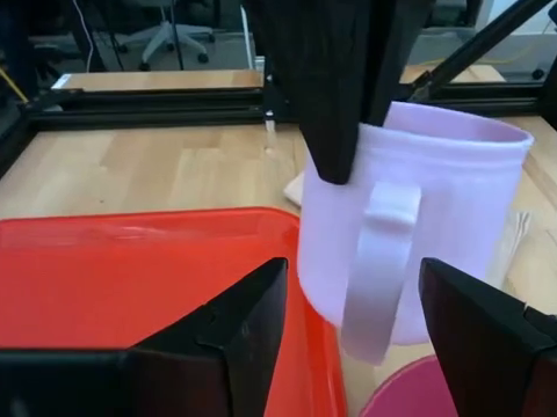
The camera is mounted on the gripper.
(1) How broad is the handle @ (391, 212) in meters? Return JSON.
Solution: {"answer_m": 0.015}
(2) The length of the handle @ (391, 212) is what in meters? Return JSON.
Solution: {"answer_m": 0.054}
(3) Work out which of the handle @ (391, 212) and the tray is closer to the camera. Return JSON.
Solution: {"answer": "handle"}
